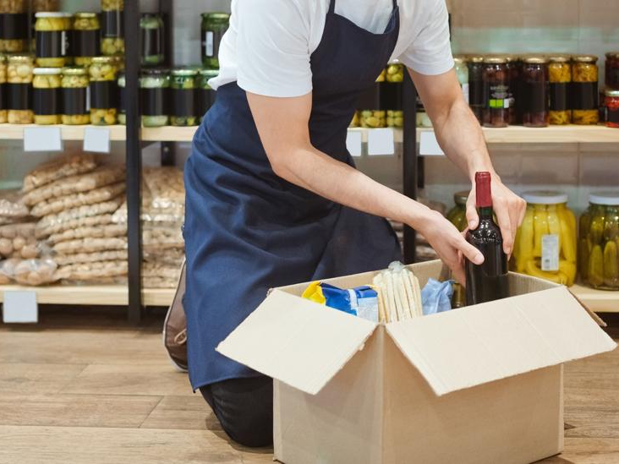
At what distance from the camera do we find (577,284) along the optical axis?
3419 mm

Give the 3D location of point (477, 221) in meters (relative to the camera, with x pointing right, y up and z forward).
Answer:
(0.31, 0.02, 2.09)

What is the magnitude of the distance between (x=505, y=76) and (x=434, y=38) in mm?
916

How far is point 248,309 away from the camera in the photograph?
2.36m

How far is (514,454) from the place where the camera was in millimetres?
2121

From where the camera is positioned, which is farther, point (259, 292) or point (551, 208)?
point (551, 208)

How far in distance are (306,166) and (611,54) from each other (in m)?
1.52

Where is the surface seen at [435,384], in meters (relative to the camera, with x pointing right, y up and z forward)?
(0.20, -0.24, 1.80)

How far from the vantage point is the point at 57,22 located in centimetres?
334

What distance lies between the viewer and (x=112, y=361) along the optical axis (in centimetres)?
306

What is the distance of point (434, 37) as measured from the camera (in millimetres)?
2407

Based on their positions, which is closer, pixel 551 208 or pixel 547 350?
pixel 547 350

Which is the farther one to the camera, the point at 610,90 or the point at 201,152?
the point at 610,90

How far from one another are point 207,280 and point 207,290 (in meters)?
0.02

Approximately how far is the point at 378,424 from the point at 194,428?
69 cm

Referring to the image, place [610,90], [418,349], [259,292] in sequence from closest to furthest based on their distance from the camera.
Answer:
[418,349] → [259,292] → [610,90]

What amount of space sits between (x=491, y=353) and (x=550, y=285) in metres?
0.30

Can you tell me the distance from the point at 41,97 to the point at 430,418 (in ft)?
6.00

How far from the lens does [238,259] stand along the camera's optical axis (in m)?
2.42

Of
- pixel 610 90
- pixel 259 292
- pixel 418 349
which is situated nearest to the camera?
pixel 418 349

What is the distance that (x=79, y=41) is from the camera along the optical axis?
338 cm

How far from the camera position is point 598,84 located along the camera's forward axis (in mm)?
3459

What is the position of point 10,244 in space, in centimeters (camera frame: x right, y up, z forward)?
(-93, -4, 346)
